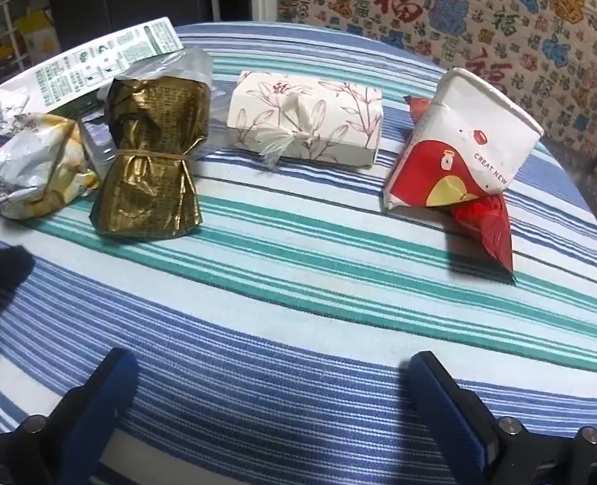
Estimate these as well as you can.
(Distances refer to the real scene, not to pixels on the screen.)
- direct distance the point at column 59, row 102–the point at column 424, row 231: 20.7 cm
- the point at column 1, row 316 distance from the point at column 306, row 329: 14.5 cm
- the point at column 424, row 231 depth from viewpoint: 16.1 cm
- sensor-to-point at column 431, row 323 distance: 12.9 cm
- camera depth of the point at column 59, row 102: 13.8 cm
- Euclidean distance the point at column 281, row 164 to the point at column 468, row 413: 15.4 cm
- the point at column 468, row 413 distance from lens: 7.2 cm
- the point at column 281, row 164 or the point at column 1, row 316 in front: the point at column 1, row 316
